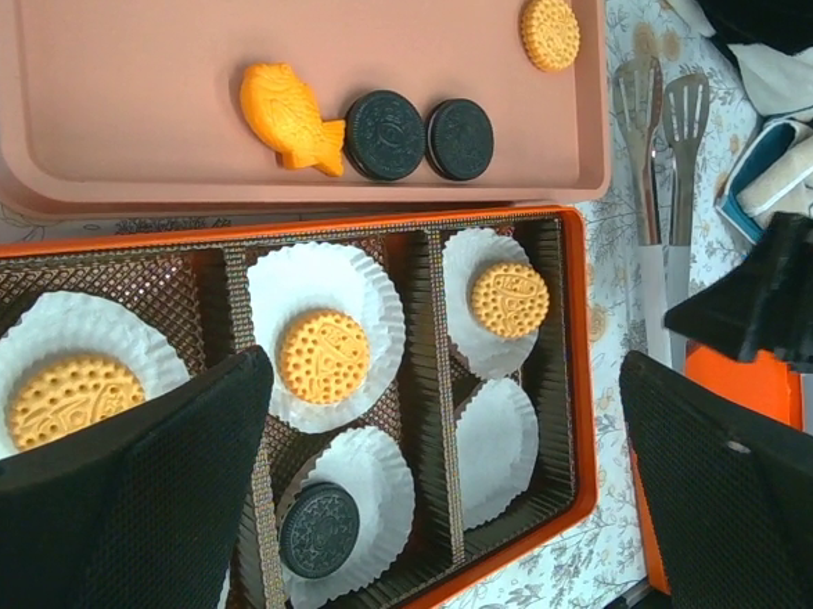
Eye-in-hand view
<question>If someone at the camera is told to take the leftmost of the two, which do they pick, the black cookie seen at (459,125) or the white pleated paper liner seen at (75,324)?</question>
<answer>The white pleated paper liner</answer>
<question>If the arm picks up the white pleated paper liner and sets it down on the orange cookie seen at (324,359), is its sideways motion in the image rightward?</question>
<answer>Yes</answer>
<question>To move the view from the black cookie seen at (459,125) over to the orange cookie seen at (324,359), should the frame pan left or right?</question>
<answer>Left</answer>
